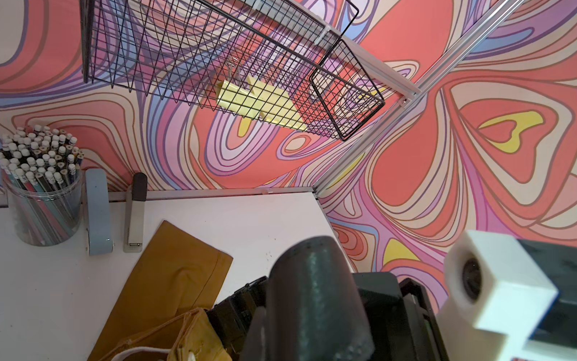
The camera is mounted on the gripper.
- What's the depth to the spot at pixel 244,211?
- 70 cm
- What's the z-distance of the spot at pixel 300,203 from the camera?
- 87 cm
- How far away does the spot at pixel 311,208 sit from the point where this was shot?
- 90 cm
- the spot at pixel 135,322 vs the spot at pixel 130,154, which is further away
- the spot at pixel 130,154
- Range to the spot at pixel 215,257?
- 55 cm
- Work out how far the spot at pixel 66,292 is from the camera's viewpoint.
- 37 cm
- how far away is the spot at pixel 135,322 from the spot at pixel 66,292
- 12 cm
